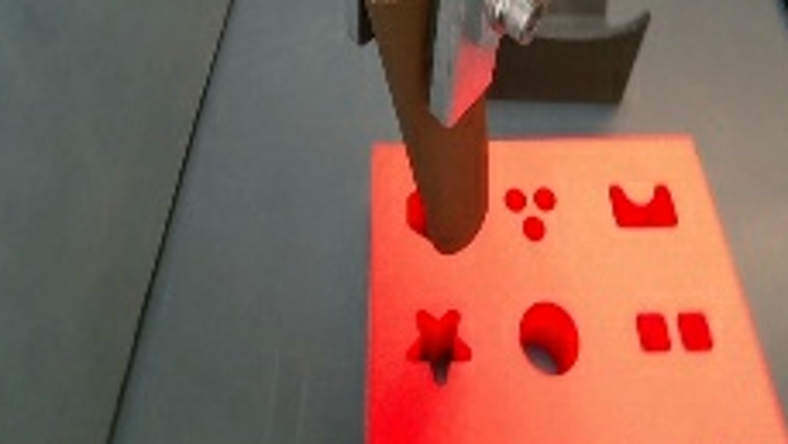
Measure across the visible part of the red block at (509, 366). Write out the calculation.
Actual size ≈ 22.8 cm
Endpoints: (369, 366), (765, 366)
Size in the image = 765 - 369 = 396 px
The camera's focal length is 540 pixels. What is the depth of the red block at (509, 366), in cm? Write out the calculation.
Depth = focal length · actual size / size in the image = 540 · 22.8 / 396 = 31.1 cm
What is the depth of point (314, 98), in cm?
47.8
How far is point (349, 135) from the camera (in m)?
0.458
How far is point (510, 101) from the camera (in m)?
0.469
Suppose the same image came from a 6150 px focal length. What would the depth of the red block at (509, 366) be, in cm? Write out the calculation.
Depth = focal length · actual size / size in the image = 6150 · 22.8 / 396 = 354.1 cm
